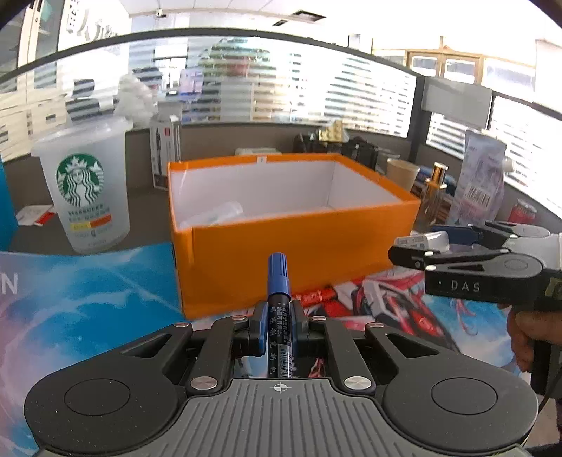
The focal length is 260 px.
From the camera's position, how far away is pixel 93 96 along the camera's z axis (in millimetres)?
378

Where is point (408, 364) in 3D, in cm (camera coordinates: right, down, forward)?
(3.6, 3.5, 6.3)

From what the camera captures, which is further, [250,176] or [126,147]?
[126,147]

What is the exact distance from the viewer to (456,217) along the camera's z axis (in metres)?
0.388

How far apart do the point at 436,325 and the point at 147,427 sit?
0.308m

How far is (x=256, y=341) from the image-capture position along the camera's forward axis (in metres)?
0.094

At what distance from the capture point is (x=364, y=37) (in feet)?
13.541

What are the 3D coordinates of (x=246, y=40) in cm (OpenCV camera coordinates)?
(-7.4, -42.9, 43.1)

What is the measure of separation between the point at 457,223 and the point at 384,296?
226 mm

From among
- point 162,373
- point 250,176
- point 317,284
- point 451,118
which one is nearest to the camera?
point 162,373

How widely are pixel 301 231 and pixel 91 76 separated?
0.543m

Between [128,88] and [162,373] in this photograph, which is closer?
[162,373]

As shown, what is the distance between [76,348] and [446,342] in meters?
0.391

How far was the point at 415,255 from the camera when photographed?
0.650 ft

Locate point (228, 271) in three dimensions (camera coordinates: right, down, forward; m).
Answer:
(-0.047, 0.025, 0.225)

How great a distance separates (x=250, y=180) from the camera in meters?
0.397

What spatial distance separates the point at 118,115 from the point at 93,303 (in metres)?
0.407

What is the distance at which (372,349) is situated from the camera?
0.082 m

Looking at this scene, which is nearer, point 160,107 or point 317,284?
point 317,284

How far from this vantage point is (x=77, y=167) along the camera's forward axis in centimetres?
23.9

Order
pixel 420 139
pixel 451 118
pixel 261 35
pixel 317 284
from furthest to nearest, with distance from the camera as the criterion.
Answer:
1. pixel 420 139
2. pixel 451 118
3. pixel 261 35
4. pixel 317 284

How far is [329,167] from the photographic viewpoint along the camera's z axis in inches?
17.52

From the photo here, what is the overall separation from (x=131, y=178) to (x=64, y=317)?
1.246 ft
